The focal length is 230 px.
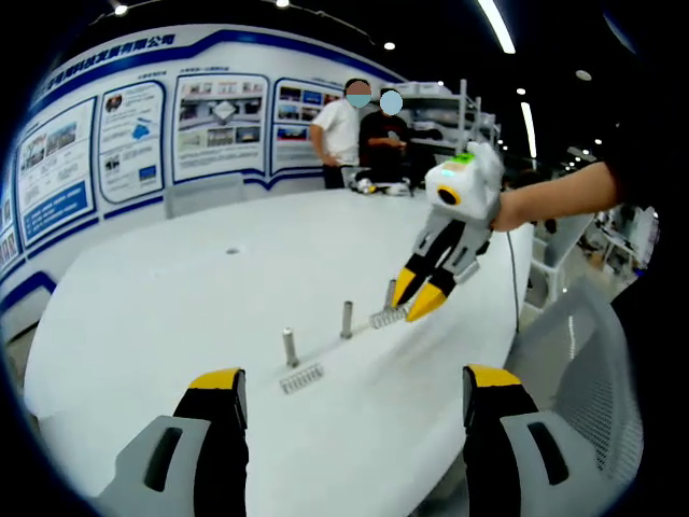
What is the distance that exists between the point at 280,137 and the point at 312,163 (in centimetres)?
52.5

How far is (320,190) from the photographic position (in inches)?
106.52

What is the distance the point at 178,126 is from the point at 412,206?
80.77 inches

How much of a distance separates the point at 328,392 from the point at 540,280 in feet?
4.32

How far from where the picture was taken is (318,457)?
158 mm

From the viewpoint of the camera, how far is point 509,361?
277 mm

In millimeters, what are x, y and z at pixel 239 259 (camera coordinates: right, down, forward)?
(-263, -12, 499)

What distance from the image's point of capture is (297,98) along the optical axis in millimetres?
1961

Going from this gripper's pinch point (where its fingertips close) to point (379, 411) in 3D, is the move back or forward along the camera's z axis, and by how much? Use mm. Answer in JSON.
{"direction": "forward", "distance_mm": 94}

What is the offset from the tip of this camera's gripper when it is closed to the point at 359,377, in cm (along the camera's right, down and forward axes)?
(0.7, 7.9, 13.7)

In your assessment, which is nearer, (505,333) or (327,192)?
(505,333)

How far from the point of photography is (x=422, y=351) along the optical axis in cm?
29.2

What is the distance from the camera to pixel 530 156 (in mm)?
3395

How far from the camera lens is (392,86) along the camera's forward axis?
2226mm

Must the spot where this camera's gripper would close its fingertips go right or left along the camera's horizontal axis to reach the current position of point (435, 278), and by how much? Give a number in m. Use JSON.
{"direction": "right", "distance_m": 0.086}

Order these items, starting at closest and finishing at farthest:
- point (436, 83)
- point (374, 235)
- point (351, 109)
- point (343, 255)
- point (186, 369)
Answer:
point (186, 369)
point (343, 255)
point (374, 235)
point (351, 109)
point (436, 83)

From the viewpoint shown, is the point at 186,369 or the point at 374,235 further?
the point at 374,235

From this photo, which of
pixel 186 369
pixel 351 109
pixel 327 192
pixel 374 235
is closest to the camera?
pixel 186 369

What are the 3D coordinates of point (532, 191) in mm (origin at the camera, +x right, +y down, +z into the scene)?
(227, -91, 207)

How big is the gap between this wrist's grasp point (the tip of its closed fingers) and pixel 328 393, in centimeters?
14.7

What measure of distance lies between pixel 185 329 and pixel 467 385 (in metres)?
0.37

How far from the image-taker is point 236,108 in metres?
1.60

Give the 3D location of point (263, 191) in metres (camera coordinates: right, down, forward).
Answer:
(-0.929, -0.778, 2.231)

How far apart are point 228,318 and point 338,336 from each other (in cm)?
17.8

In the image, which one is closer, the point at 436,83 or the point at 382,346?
the point at 382,346

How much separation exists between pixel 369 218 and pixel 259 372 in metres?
0.71

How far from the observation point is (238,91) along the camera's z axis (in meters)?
1.51
